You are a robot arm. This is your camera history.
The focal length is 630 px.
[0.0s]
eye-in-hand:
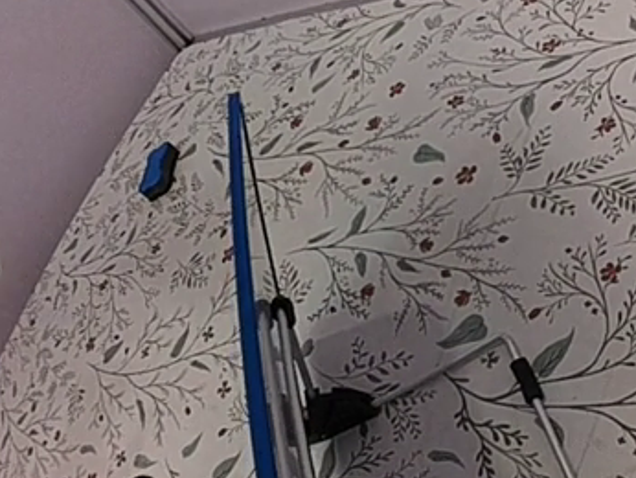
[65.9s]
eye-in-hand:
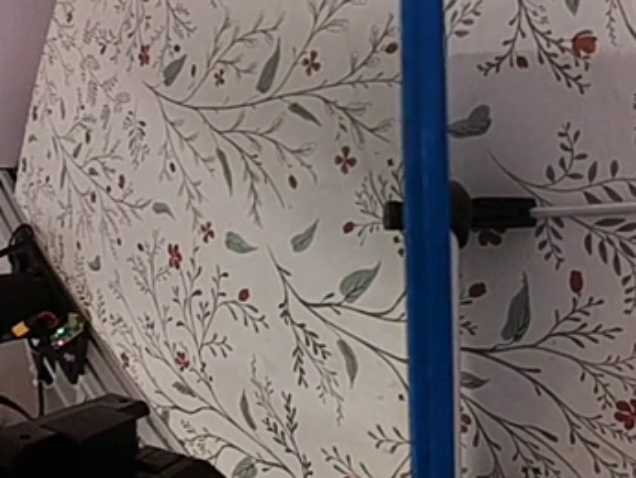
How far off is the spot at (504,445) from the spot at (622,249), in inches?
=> 4.3 inches.
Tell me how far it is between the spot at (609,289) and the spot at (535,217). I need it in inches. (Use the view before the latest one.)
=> 3.0 inches.
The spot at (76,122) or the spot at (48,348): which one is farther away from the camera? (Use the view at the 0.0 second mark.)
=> The spot at (76,122).
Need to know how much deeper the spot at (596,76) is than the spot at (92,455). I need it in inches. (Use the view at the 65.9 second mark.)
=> 3.2 inches.
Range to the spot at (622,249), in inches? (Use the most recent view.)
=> 9.2 inches.
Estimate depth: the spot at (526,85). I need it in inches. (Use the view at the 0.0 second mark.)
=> 17.9 inches.
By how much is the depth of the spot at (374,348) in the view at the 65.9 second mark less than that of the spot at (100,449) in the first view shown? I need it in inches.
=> 8.6 inches.
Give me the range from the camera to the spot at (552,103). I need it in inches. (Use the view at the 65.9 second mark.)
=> 9.9 inches.
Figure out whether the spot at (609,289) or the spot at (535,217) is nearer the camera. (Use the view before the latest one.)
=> The spot at (609,289).
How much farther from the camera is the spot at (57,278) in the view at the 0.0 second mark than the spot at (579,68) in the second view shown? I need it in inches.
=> 21.5 inches.
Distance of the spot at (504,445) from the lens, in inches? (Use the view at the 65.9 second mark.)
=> 10.9 inches.
